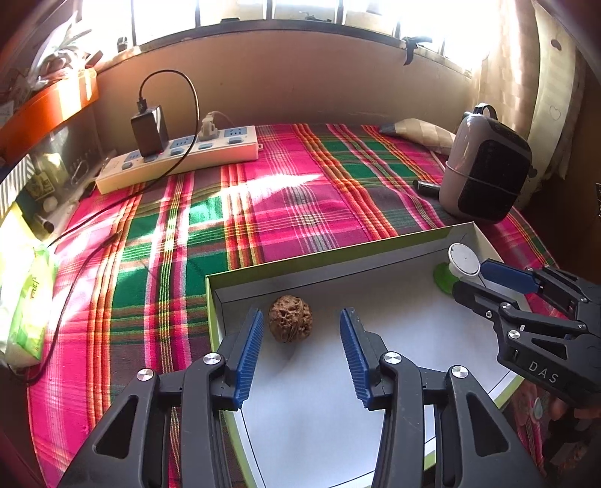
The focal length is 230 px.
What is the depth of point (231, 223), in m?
0.21
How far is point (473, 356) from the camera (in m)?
0.13
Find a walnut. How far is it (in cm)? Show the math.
Location: (290, 318)
Edge pixels: (285, 295), (294, 341)
Size in pixels = √((294 − 285)² + (341 − 295)²) = 47 px
Real size ≈ 2.8 cm
Depth = focal length × real size ÷ size in pixels = 230 × 2.8 ÷ 47 = 13.7 cm
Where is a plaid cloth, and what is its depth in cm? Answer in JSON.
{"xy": [293, 210], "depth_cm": 22.4}
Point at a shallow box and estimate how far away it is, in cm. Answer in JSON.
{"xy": [375, 258], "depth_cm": 16.9}
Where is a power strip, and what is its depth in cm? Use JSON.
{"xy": [213, 154], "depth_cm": 26.3}
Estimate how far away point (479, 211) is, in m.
0.21
